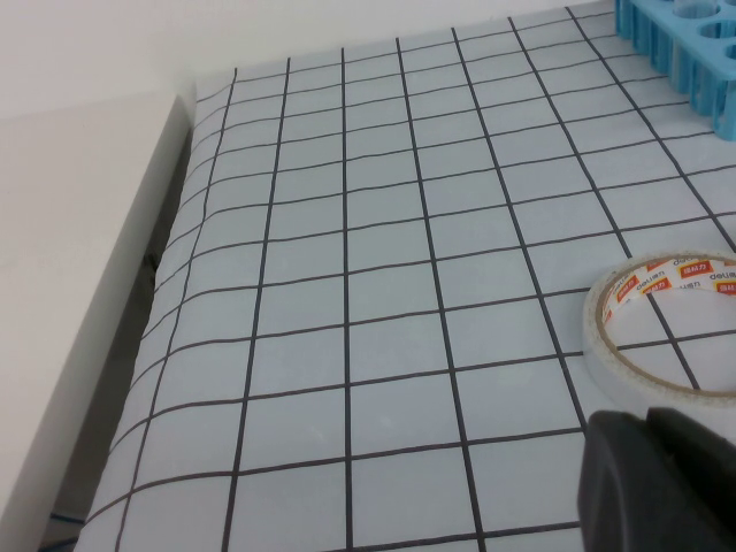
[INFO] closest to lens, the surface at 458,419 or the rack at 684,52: the surface at 458,419
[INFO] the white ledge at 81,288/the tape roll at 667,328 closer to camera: the tape roll
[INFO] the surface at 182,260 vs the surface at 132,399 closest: the surface at 132,399
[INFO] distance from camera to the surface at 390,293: 365 millimetres
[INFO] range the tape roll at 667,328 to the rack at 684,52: 212 millimetres
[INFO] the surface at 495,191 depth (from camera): 419 millimetres
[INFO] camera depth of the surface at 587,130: 452 millimetres
